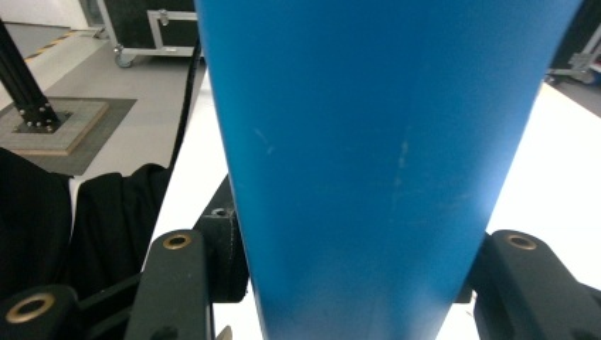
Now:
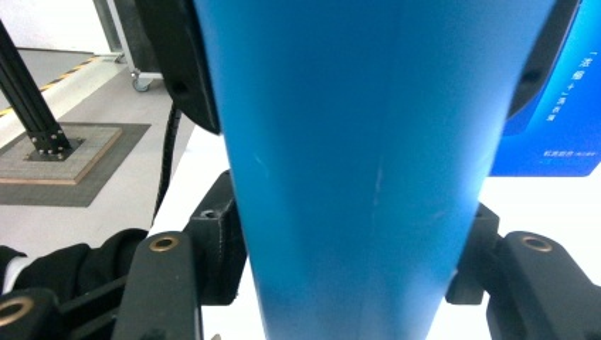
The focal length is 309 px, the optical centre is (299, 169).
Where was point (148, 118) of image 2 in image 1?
[133, 93]
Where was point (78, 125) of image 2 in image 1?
[63, 99]
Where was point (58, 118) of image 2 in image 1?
[44, 91]
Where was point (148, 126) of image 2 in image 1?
[134, 101]
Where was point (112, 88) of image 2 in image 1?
[94, 63]
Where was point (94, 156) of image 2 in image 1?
[83, 129]
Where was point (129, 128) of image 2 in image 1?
[115, 102]
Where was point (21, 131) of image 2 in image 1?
[6, 104]
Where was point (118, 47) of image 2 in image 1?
[96, 22]
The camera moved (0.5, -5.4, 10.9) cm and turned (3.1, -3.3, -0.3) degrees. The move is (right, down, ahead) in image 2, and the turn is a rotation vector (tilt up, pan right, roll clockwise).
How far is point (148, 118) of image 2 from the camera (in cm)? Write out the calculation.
Match in image 1: (133, 93)
Lens distortion: small
Corrected for the turn = (133, 93) rotated by (-3.1, 3.3, 0.3) degrees = (157, 112)
Shift in x = 157 - 148 = 9 px, too small to triangulate
Depth by eye ~ 172.0 cm
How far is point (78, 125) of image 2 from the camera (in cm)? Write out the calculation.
Match in image 1: (63, 99)
Lens distortion: small
Corrected for the turn = (63, 99) rotated by (-3.1, 3.3, 0.3) degrees = (93, 118)
Shift in x = 93 - 78 = 15 px
Pixels from centre = 93 - 299 = -206 px
Depth = (focal length * move right - pixels from centre * move ahead) / shift = (309 * 0.5 - (-206) * 10.9) / 15 = (154.5 - (-2245.4)) / 15 = 2399.9 / 15 = 160.0 cm
